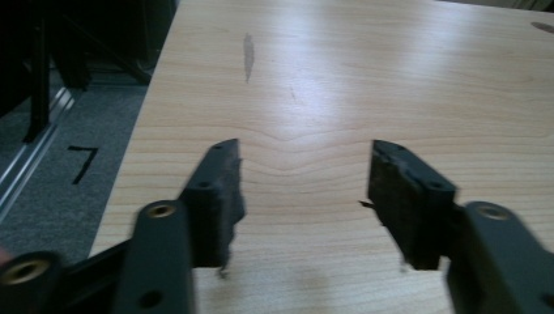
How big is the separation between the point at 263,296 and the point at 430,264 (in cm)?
6.6

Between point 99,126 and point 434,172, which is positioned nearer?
point 434,172

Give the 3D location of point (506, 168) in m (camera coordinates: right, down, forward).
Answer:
(0.156, 0.007, 0.191)

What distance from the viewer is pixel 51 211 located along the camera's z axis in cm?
83.2

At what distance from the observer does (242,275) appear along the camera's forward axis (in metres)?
0.12

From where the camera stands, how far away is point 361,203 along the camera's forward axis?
0.494ft

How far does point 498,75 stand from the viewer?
0.969ft

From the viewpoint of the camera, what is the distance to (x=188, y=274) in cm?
5.1

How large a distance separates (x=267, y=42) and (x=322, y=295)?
232 millimetres

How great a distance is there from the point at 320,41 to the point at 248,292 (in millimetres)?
255

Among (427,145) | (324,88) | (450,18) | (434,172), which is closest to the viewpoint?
(434,172)

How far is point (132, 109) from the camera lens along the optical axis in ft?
3.88

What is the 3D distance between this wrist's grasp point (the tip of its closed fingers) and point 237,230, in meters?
0.05

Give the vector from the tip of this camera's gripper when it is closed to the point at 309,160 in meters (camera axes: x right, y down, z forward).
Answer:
(0.009, 0.000, 0.059)

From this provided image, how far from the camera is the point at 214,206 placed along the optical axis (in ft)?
0.24

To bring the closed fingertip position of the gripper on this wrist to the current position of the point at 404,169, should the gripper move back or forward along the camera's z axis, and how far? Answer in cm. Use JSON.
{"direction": "back", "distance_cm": 3.0}

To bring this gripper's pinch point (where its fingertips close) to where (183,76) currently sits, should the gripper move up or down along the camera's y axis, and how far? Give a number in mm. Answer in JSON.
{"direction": "up", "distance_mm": 63}

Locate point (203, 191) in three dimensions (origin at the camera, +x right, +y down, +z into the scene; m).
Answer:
(-0.019, 0.009, 0.072)

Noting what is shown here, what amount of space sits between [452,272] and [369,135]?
0.13 meters

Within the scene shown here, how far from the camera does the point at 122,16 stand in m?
1.06

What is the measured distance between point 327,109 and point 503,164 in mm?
126

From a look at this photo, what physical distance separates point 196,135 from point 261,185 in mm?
53

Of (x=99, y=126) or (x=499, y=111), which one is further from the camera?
(x=99, y=126)

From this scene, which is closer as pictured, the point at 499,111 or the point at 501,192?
the point at 501,192

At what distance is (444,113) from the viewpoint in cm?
22.9

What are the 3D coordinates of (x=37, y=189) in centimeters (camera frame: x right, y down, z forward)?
(-74.7, 9.9, 87.6)

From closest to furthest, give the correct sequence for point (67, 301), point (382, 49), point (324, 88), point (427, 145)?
1. point (67, 301)
2. point (427, 145)
3. point (324, 88)
4. point (382, 49)
